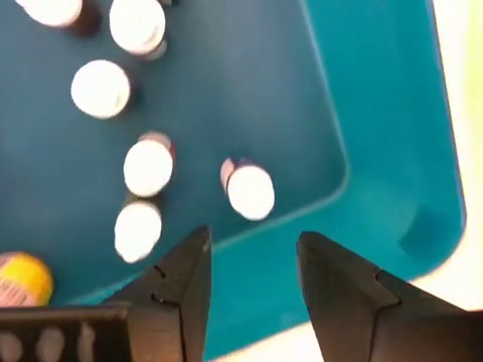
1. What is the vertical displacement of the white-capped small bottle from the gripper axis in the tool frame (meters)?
Up by 0.01 m
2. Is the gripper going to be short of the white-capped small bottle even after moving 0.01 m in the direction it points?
Yes
